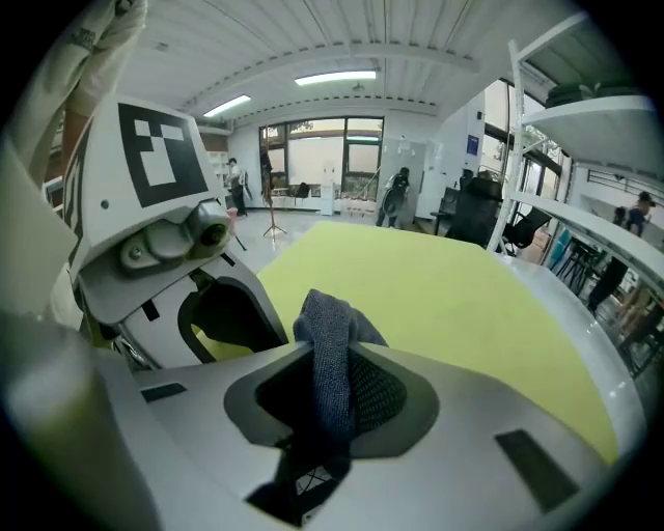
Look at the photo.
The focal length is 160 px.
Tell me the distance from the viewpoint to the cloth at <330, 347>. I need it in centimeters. 8.8
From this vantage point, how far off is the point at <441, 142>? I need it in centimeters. 250.2
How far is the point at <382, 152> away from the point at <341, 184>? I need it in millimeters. 1346
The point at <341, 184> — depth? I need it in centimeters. 390.2
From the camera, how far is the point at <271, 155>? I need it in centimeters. 390.5
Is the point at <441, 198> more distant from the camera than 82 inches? yes
